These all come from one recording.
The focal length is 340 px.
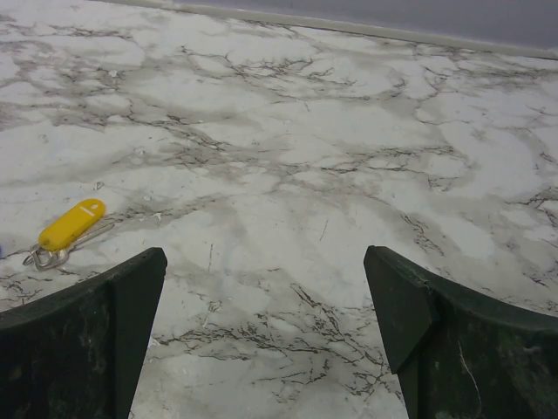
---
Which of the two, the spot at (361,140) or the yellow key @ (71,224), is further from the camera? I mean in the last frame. The spot at (361,140)
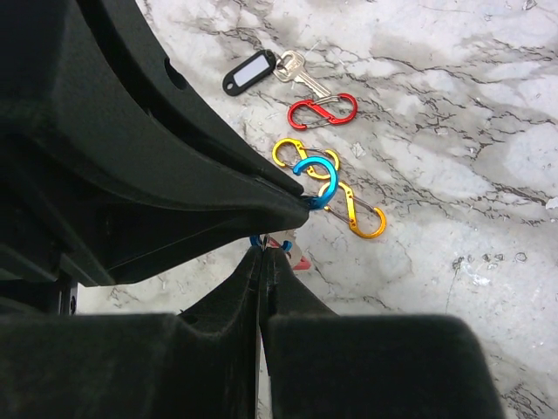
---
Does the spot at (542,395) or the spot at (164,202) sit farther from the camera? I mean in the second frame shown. The spot at (542,395)
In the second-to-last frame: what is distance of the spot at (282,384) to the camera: Approximately 19.1 cm
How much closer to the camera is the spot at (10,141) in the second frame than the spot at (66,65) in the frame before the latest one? 31.1 cm
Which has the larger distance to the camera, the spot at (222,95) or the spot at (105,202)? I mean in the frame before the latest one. The spot at (222,95)
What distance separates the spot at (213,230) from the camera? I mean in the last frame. Approximately 13.3 cm
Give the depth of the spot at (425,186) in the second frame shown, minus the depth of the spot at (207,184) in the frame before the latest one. -4.5 cm
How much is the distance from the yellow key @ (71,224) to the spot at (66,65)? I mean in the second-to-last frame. Approximately 21.4 cm
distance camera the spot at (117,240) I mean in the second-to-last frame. Approximately 23.8 cm
